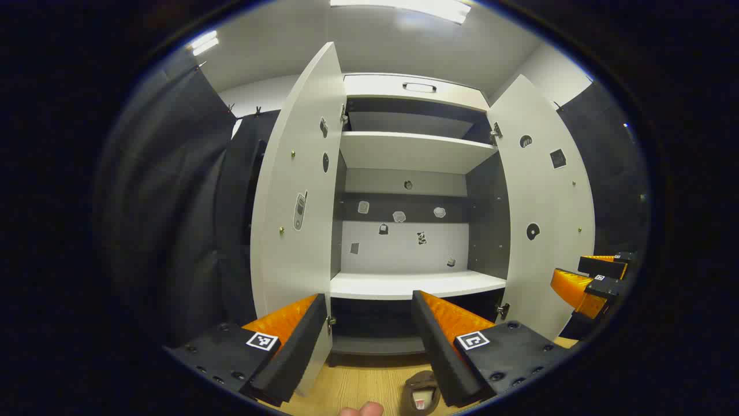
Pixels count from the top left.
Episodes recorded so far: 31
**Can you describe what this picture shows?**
A fisheye view shows a tall white cabinet with its doors open and mostly bare shelves, with black and orange gripper jaws in front and dark curtains to the side.

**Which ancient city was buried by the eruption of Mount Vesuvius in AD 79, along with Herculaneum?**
Pompeii

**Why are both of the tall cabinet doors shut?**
They aren't shut; both tall doors are standing open.

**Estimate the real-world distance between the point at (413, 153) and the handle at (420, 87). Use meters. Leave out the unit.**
0.270

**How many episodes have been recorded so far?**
31 episodes have been recorded so far.

